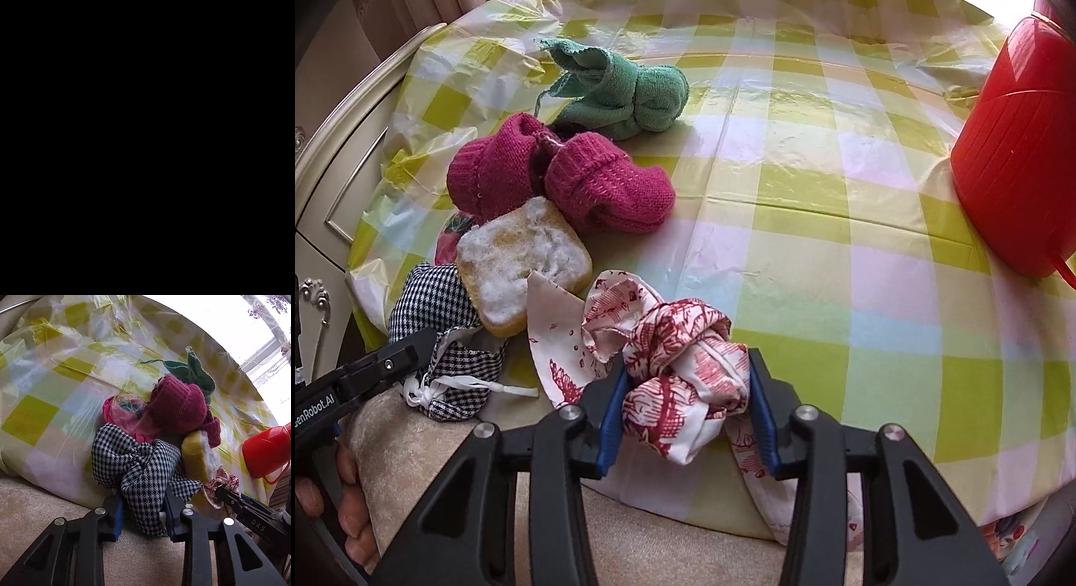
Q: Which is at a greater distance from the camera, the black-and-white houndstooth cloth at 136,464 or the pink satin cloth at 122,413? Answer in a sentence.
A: The pink satin cloth is farther.
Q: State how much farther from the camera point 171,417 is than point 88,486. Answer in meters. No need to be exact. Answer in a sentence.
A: Point 171,417 is 0.04 metres farther back.
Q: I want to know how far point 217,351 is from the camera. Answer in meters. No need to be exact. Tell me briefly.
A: 0.44 metres, roughly.
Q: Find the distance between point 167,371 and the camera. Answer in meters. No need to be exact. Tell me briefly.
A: About 0.32 metres.
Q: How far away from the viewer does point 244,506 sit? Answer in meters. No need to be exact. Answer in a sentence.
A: It's roughly 0.13 metres from the lens.
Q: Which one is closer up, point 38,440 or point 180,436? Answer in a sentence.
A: Point 38,440 is closer.
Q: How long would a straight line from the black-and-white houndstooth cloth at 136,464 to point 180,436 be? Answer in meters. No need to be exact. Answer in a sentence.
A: The distance is about 0.10 metres.
